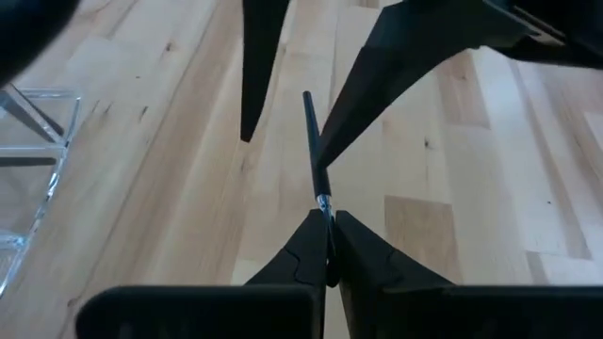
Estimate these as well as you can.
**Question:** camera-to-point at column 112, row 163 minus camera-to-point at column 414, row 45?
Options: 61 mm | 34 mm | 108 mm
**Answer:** 108 mm

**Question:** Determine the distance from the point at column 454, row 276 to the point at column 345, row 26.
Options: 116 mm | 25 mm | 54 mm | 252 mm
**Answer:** 252 mm

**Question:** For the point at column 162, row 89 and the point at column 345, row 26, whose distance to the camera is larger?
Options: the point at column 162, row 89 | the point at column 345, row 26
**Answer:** the point at column 345, row 26

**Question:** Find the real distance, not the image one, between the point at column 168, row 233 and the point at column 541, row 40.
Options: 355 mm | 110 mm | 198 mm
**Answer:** 198 mm

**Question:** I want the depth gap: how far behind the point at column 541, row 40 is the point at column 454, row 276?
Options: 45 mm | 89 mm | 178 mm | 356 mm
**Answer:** 89 mm

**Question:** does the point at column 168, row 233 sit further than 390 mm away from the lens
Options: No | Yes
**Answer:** No

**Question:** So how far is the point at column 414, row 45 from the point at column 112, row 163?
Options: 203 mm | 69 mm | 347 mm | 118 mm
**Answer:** 203 mm

